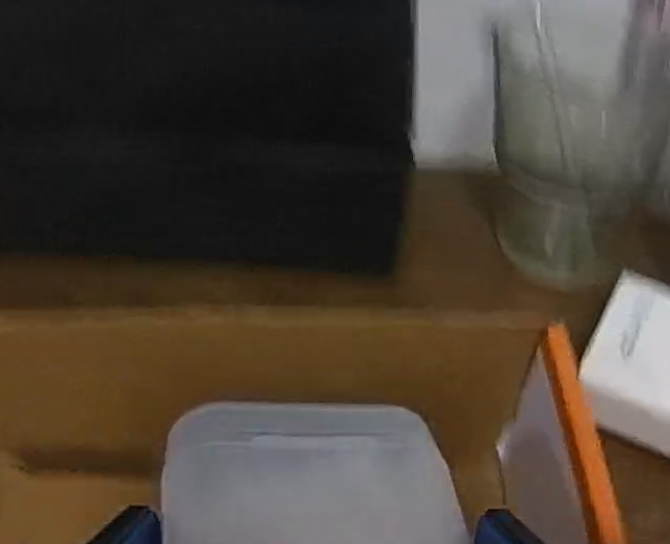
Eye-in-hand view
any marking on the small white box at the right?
Yes, it has a faint line of grey marking that looks like lettering.
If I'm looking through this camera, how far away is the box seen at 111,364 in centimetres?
25.3
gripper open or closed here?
It's open, with the finger tips wide apart.
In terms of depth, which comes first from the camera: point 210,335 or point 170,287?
point 210,335
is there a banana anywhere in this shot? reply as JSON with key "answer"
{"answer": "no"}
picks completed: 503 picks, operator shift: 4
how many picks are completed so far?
503 picks
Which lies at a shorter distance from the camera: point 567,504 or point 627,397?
point 567,504
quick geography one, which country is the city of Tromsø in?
Tromsø is in Norway.
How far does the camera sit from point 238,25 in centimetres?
30.3
